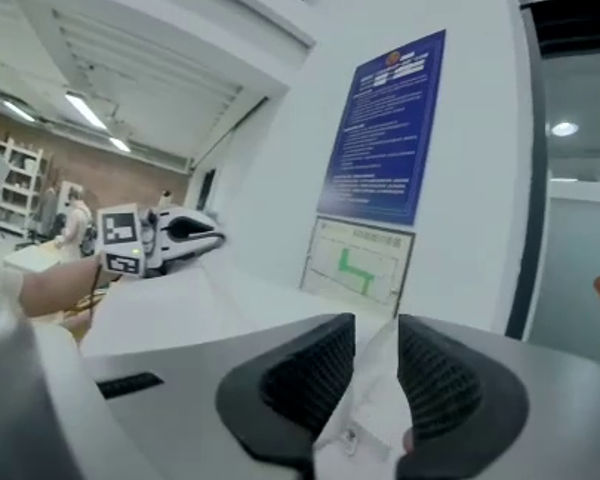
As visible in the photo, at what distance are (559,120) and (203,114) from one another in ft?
10.346

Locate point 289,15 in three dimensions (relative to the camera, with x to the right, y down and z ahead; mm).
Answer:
(-145, -1118, 846)

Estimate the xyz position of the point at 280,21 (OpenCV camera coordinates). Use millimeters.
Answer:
(-187, -1093, 872)

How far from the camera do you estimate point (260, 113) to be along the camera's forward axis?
1474mm

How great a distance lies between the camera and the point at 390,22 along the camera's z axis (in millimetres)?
450

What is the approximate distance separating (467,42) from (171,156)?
6.812m

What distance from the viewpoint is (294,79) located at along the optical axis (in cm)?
104.8

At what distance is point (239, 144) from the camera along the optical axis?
1801 millimetres

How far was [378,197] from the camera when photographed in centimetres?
40.9

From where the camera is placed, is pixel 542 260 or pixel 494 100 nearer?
pixel 494 100

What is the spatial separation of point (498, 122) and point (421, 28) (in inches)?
14.71

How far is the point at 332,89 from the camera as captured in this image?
2.139 feet

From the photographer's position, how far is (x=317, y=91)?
0.752 meters

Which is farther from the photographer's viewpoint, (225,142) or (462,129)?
(225,142)

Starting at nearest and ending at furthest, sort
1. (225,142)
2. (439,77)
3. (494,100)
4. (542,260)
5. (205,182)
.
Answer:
(494,100) → (439,77) → (542,260) → (225,142) → (205,182)

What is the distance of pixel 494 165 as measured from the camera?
0.226m

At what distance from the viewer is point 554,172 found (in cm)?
33.2

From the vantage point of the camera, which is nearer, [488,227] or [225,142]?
[488,227]

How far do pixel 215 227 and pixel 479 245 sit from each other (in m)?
0.419

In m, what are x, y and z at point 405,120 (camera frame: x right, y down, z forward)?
(0.199, -0.237, 0.369)

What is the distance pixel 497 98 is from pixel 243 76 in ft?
4.108

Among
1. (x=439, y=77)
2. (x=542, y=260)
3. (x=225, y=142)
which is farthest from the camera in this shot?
(x=225, y=142)

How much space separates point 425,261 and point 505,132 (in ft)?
0.783
